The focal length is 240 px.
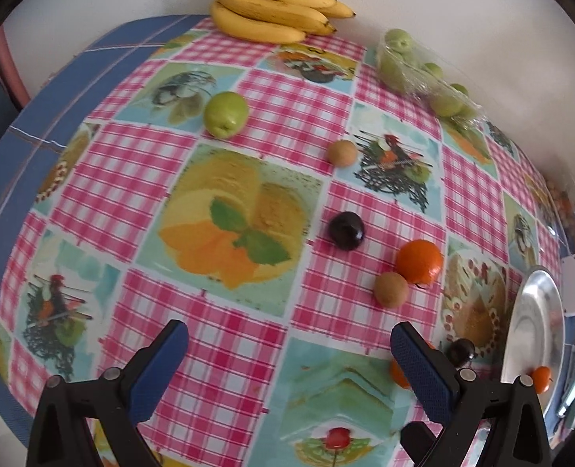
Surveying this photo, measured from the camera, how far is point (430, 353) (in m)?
0.073

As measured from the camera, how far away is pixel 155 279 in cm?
14.8

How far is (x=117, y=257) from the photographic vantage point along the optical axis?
0.148 m

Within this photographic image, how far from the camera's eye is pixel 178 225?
0.165 meters

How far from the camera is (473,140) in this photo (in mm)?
269

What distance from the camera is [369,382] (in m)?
0.142

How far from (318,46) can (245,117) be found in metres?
0.231

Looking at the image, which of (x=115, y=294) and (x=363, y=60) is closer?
(x=115, y=294)

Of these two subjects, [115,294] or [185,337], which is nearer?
[185,337]

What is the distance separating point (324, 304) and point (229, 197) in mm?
104

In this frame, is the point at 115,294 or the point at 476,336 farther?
the point at 476,336

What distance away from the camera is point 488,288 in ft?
0.608

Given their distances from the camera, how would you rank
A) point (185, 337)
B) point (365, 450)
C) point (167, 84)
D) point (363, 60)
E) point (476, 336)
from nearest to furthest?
point (185, 337) → point (365, 450) → point (476, 336) → point (167, 84) → point (363, 60)

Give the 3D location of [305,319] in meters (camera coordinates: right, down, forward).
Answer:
(0.012, 0.057, 0.154)

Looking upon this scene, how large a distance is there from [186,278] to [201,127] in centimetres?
13.6

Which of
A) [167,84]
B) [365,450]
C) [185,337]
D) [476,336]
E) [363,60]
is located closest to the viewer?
[185,337]

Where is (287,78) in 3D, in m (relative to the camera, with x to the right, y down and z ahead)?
(0.000, -0.178, 0.238)

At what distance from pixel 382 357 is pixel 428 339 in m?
0.047

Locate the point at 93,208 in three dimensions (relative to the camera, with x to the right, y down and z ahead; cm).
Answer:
(-16.4, -2.5, 15.8)

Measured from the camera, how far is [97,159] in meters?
0.174

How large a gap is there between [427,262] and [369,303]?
51mm

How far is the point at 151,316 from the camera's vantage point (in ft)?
0.455

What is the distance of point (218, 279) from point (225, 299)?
1.5 cm
